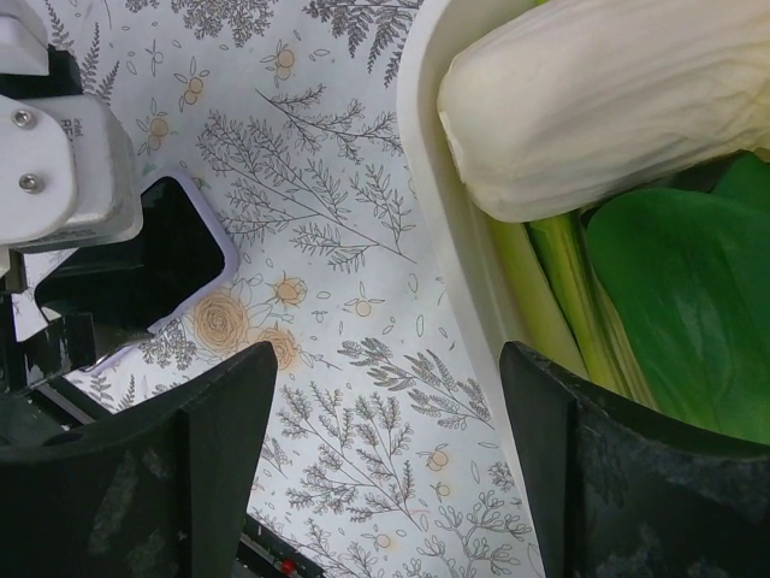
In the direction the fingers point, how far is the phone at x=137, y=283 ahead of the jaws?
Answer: 4.6 inches
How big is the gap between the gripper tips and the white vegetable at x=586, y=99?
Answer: 4.1 inches
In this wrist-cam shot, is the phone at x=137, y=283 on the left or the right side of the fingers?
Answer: Left
